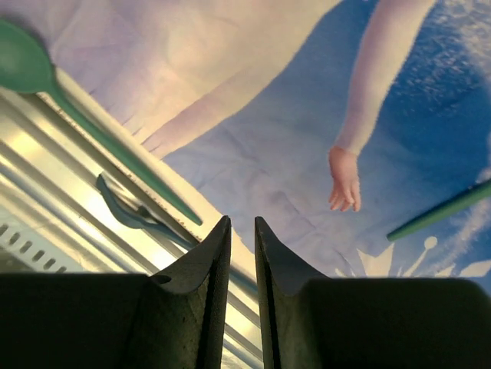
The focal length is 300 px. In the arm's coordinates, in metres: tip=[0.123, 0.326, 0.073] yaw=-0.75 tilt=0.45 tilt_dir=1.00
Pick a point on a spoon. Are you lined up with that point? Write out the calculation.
Spoon: pixel (26, 67)
Where the gripper would land: (249, 175)
Offset right in the image ≈ -0.133 m
Offset up in the image ≈ 0.067 m
Image right, in the arm's axes = (cos(yaw), sin(yaw)) = (cos(-0.75), sin(-0.75)) = (0.732, -0.682)
Image up, in the arm's axes = (-sin(yaw), cos(yaw)) = (0.682, 0.732)
Move = offset right × image right + offset up × image up = -0.133 × (0.732, -0.682) + 0.067 × (0.682, 0.732) = (-0.052, 0.140) m
Target = tip + move = (0.123, 0.326) + (-0.052, 0.140) = (0.071, 0.466) m
Distance to move = √((-0.052)² + 0.140²) = 0.149 m
Lined up (within 0.02 m)? 0.149 ≥ 0.02, so no
